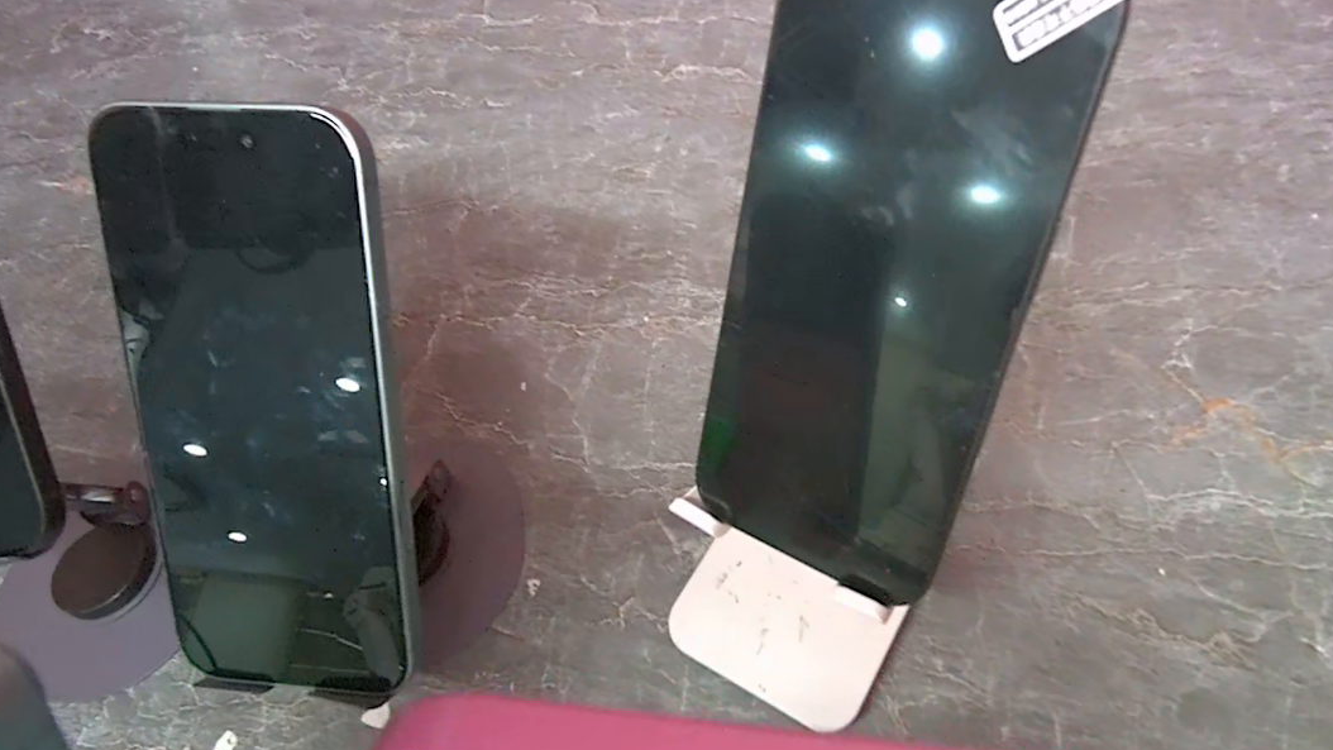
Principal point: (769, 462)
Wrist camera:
Input: Give the position of the black phone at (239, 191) in the camera frame (x forward, y right, z down), in millimeters.
Output: (205, -127, -58)
